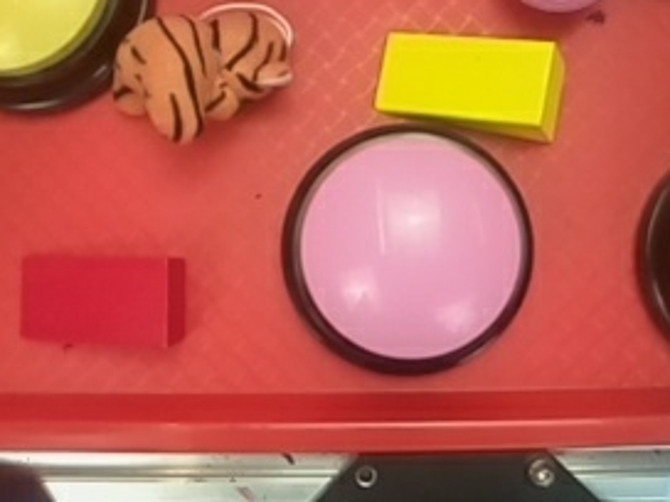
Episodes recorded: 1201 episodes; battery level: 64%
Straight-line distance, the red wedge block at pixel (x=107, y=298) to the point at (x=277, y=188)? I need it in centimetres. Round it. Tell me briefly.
Just about 7 centimeters.

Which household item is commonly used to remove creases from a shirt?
An iron

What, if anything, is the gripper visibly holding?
Nothing visible

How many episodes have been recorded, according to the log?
The log states that 1201 episodes have been recorded.

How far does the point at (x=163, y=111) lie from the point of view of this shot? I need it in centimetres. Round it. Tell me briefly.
About 25 centimeters from the camera.

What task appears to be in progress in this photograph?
Unclear; possibly moving objects or pressing buttons

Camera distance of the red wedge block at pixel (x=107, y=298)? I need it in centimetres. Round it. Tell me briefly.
Around 28 centimeters.

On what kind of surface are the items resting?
A red, faintly patterned surface

